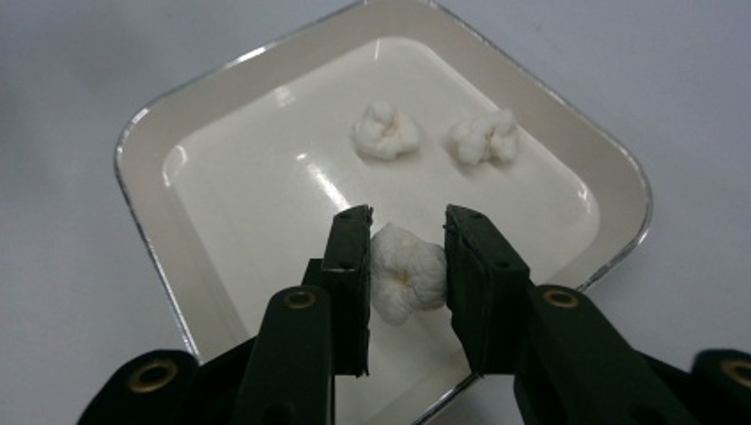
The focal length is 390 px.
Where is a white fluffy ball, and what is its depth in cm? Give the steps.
Pixel: (406, 273)
Edge pixels: (408, 231), (408, 317)
Apparent size = 317 - 231 = 86 px
Actual size ≈ 2.0 cm
Depth = focal length × actual size / apparent size = 390 × 2.0 / 86 = 9.1 cm
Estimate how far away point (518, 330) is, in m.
0.070
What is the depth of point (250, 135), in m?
0.164
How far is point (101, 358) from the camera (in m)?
0.125
